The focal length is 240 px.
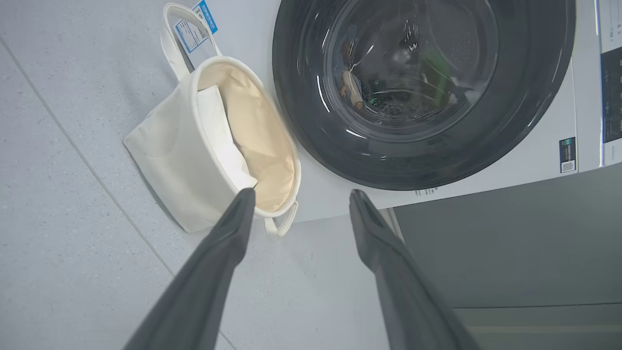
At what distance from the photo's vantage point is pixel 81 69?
1.312 ft

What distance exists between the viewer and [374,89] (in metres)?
0.516

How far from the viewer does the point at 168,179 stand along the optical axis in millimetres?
415

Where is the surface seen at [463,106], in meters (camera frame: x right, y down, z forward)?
(0.282, -0.116, 0.432)

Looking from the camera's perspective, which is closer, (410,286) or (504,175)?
(410,286)

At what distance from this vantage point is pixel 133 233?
413 millimetres

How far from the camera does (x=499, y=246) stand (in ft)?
4.892

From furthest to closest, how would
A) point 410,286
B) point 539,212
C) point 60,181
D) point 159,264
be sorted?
point 539,212 > point 159,264 > point 60,181 > point 410,286

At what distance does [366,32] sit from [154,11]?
0.513 metres

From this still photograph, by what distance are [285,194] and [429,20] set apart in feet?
1.402

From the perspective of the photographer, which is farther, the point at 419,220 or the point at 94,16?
the point at 419,220

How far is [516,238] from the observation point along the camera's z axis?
1.427 metres

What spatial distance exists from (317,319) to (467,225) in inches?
47.43

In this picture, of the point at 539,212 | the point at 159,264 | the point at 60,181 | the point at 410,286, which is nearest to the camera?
the point at 410,286

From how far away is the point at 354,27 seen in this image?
1.613ft

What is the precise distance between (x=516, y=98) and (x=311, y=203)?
48.3cm

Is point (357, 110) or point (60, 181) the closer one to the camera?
point (60, 181)

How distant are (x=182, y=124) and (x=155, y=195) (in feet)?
0.622

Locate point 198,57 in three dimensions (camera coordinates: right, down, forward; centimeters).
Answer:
(-27.0, -27.0, 56.2)

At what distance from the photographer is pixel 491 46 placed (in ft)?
1.268

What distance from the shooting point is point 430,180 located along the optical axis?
472mm

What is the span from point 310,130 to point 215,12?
32.9 cm

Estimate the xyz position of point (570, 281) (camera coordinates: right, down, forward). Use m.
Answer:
(1.658, 0.716, 1.413)
